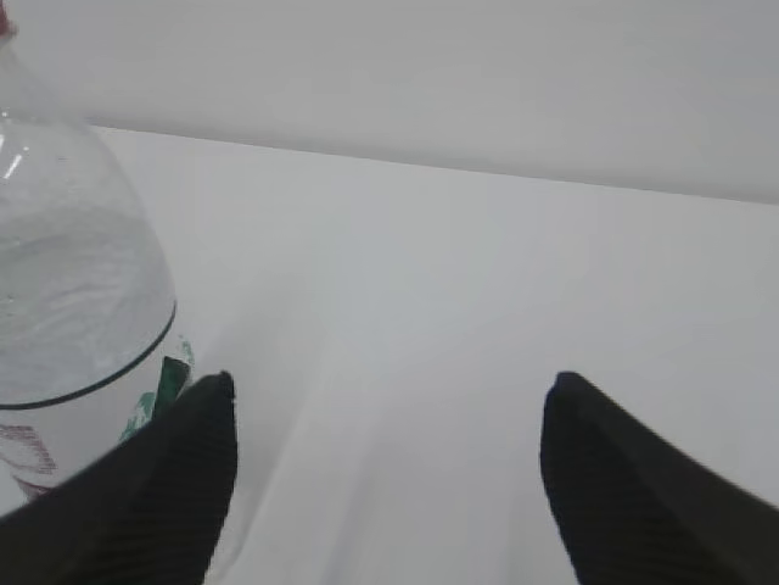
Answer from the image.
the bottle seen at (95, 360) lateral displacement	left: 74 mm
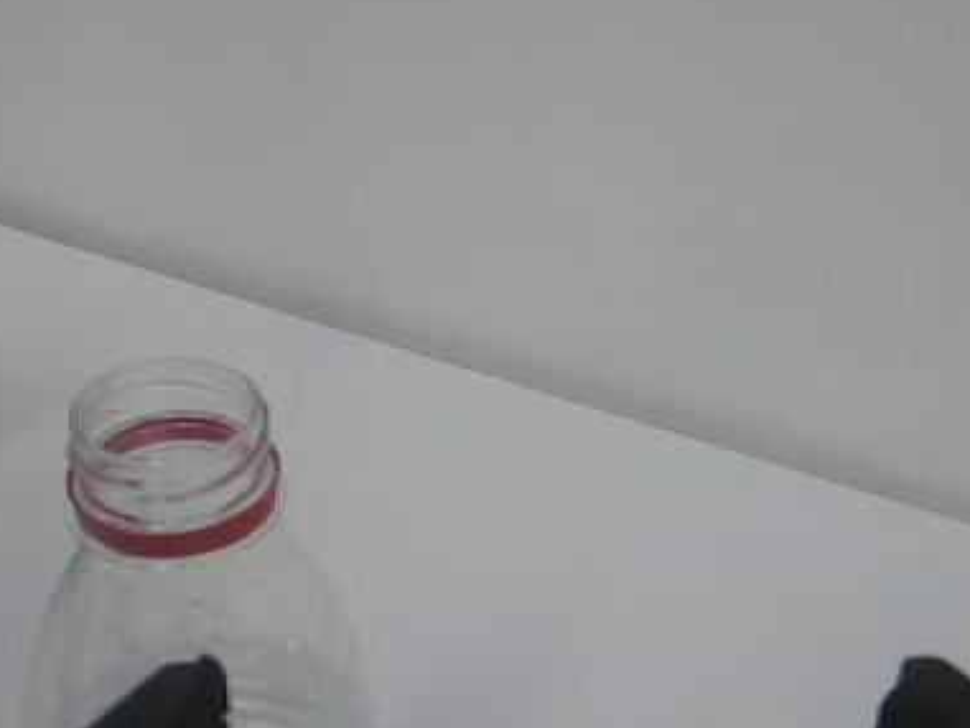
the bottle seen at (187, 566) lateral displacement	left: 53 mm
